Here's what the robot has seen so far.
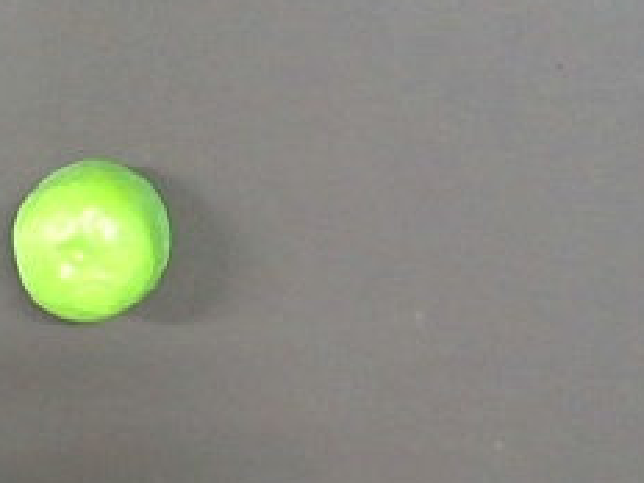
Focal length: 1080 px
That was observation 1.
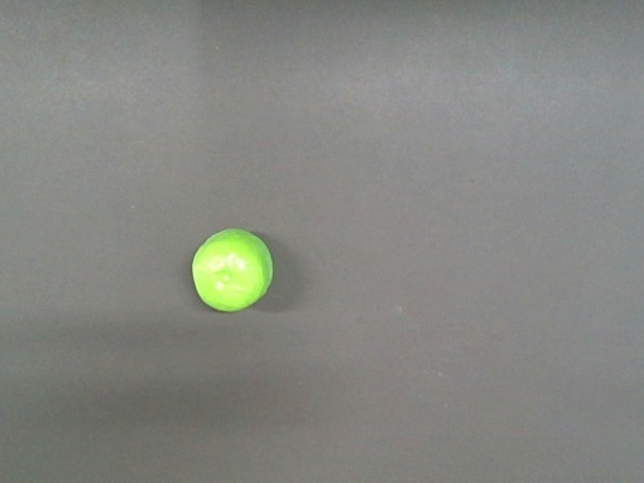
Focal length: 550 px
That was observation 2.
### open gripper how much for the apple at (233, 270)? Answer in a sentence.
The width across the apple at (233, 270) works out to 7.9 centimetres.

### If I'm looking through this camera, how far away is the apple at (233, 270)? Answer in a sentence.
The camera sees the apple at (233, 270) at a depth of 49.2 centimetres.

